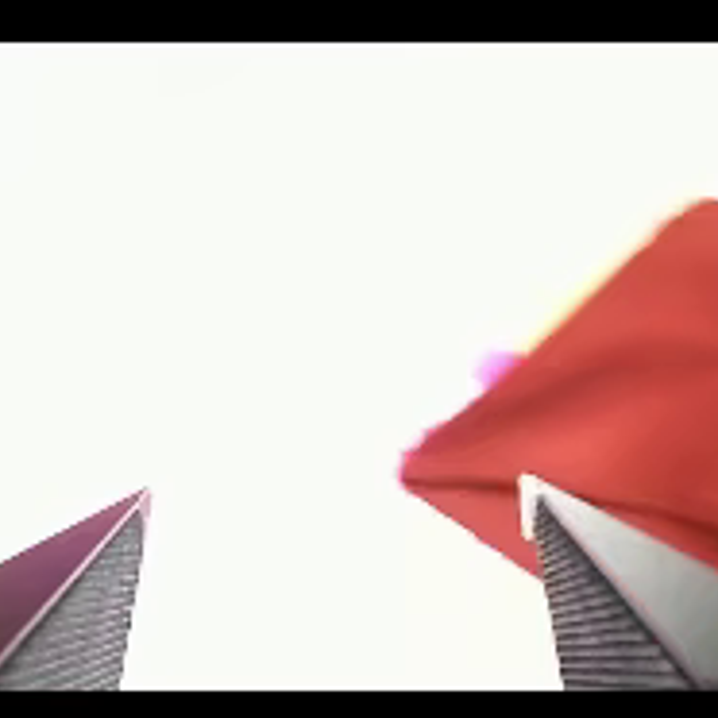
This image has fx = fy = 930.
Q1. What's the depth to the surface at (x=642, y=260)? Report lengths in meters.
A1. ~0.425 m

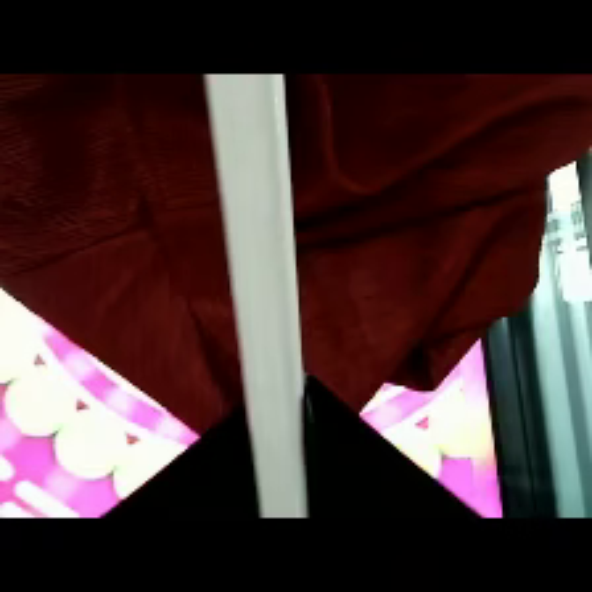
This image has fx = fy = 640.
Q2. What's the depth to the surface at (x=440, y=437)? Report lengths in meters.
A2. ~0.345 m

